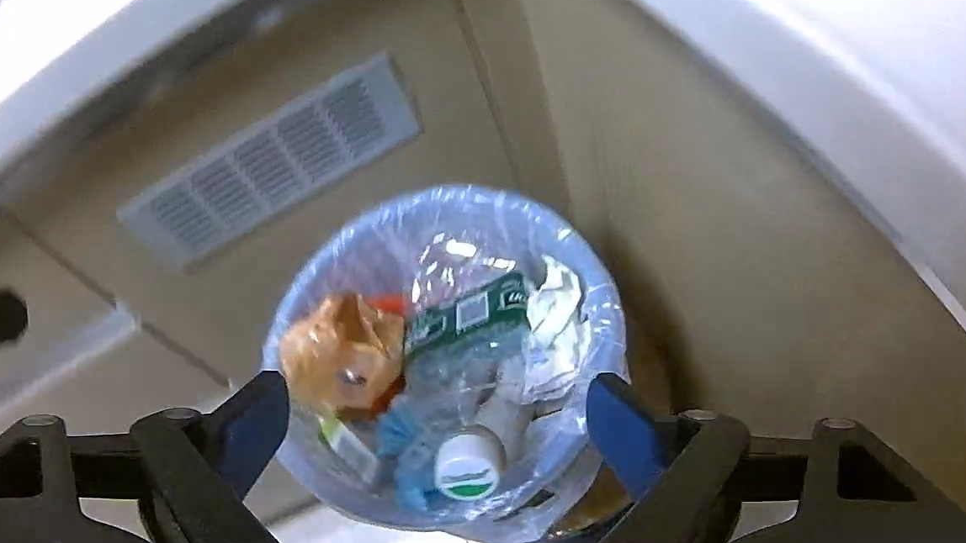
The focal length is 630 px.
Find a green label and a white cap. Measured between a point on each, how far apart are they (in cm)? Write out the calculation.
Green label: pixel (464, 314), depth: about 41.4 cm
White cap: pixel (469, 466), depth: about 30.0 cm
Offset across the image: about 6.3 cm
Depth offset = 41.4 - 30.0 = 11.4 cm
Straight-line distance = sqrt(offset across the image^2 + depth offset^2) = sqrt(6.3^2 + 11.4^2) = 13.0 cm
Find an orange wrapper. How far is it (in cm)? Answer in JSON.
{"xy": [338, 340], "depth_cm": 40.6}
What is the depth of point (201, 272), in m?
0.496
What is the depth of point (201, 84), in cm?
38.5
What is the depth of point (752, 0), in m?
0.162
